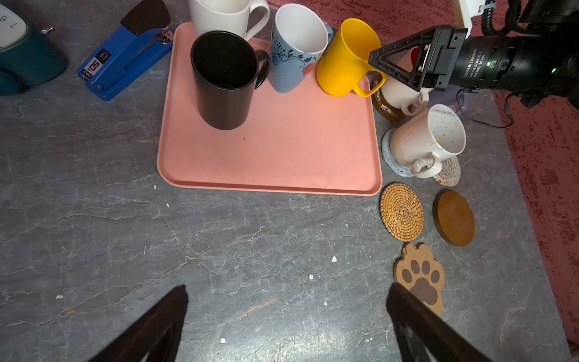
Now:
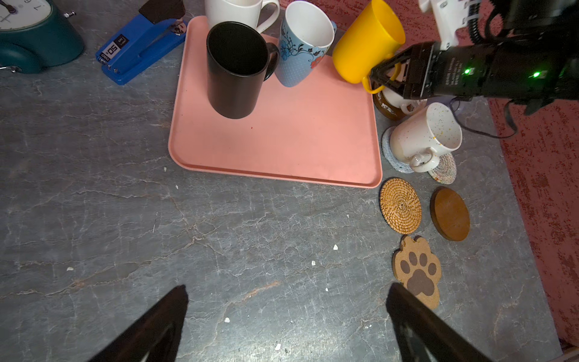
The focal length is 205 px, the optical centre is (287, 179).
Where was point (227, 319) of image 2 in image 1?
[223, 340]
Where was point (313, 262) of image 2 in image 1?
[311, 276]
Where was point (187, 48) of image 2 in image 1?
[174, 57]
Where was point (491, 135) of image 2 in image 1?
[497, 131]
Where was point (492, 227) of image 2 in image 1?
[498, 228]
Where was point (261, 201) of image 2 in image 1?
[256, 215]
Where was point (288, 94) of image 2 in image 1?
[281, 101]
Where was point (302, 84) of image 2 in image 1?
[297, 88]
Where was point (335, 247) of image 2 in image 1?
[333, 259]
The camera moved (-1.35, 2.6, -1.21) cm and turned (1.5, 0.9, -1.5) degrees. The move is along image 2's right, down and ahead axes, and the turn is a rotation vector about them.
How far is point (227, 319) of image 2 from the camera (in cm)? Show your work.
Match in image 1: (223, 340)
Lens distortion: small, but non-square pixels can throw off triangulation
Depth by eye ~ 27.1 cm
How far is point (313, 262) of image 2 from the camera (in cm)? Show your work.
Match in image 1: (311, 276)
Lens distortion: small, but non-square pixels can throw off triangulation
Depth by eye ~ 33.0 cm
